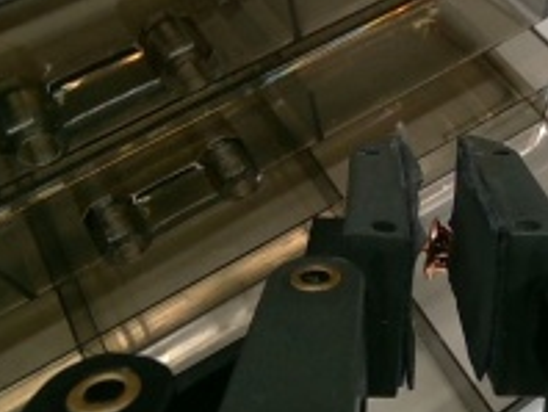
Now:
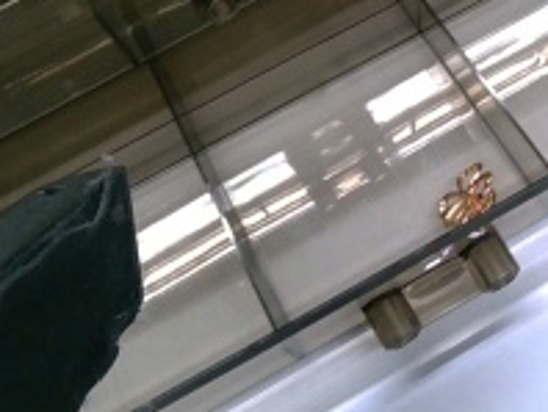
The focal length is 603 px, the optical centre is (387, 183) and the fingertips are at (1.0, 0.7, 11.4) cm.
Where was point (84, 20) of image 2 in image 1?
out of view
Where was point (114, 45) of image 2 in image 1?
[8, 285]
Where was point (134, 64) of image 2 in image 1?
[29, 298]
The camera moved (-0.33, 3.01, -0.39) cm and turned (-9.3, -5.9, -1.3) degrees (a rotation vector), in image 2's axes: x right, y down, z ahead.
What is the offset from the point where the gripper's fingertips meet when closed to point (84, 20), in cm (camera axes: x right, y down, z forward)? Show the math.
In image 1: out of view, so can't triangulate
Estimated depth ≈ 12.7 cm
Right of the camera = (x - centre x) · depth / focal length = (84 - 387) · 12.7 / 603 = -6.4 cm
Down from the camera = (y - centre y) · depth / focal length = (20 - 183) · 12.7 / 603 = -3.4 cm
Offset = (right, down, depth) - fingertips = (-6.4, -3.4, 12.7) - (1.0, 0.7, 11.4) = (-7.4, -4.1, 1.3) cm
Between the fingers? no
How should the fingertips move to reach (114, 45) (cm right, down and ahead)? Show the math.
In image 1: (8, 285)
Lens distortion: small
With the camera's turn undone = (8, 285) rotated by (9.3, 5.9, 1.3) degrees = (93, 176)
Disparity in y = 176 - 45 = 131 px
Pixels from centre = 176 - 183 = -7 px
Depth = (focal length · move down - pixels from centre · move ahead) / disparity = (603 · 3.01 - (-7) · (-0.39)) / 131 = (1815.03 - 2.73) / 131 = 1812.3 / 131 = 13.8 cm
Right of the camera = (x - centre x) · depth / focal length = (114 - 387) · 13.8 / 603 = -6.2 cm
Down from the camera = (y - centre y) · depth / focal length = (45 - 183) · 13.8 / 603 = -3.2 cm
Offset = (right, down, depth) - fingertips = (-6.2, -3.2, 13.8) - (1.0, 0.7, 11.4) = (-7.2, -3.9, 2.4) cm
Between the fingers? no
